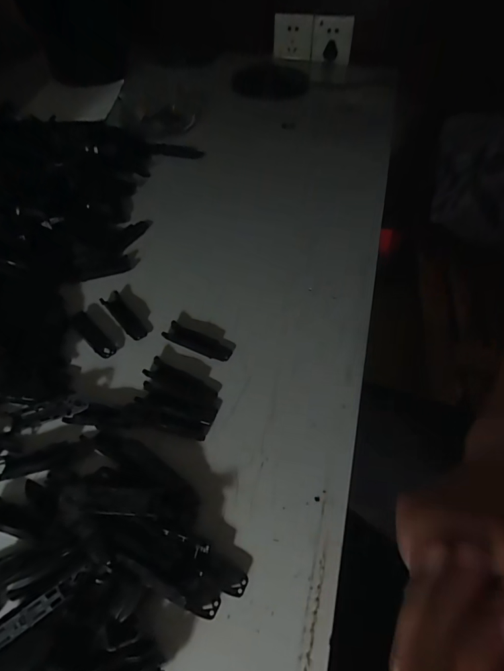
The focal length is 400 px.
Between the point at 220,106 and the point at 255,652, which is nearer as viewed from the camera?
the point at 255,652

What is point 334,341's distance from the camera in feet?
1.22

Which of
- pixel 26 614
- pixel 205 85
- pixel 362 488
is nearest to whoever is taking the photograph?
pixel 26 614

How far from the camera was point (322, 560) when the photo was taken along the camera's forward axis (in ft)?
0.83

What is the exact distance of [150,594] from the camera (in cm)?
23.0

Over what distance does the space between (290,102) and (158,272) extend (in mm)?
519

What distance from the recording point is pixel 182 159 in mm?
615

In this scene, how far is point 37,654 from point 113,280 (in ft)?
1.02

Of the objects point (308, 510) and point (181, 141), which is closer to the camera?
point (308, 510)

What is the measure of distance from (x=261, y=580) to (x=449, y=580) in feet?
0.45

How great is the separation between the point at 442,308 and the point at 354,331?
0.64 metres

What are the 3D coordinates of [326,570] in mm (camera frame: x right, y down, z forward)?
(47, 146, 250)

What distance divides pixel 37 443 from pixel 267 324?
21.5cm

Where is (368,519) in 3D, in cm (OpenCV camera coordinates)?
(12.6, 19.9, 43.5)

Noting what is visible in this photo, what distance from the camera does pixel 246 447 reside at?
0.30 metres

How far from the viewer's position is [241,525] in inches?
10.52

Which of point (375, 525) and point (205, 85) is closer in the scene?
point (375, 525)

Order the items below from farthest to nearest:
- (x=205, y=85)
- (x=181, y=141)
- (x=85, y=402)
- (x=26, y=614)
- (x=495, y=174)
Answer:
(x=205, y=85)
(x=495, y=174)
(x=181, y=141)
(x=85, y=402)
(x=26, y=614)

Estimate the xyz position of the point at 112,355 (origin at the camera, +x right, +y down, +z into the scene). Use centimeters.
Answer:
(-12.2, 1.8, 35.2)

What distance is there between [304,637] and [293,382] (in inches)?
6.89

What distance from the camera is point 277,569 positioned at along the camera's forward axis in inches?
9.86

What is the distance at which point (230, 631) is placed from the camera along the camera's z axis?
229 millimetres

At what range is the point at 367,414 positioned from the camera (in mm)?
422
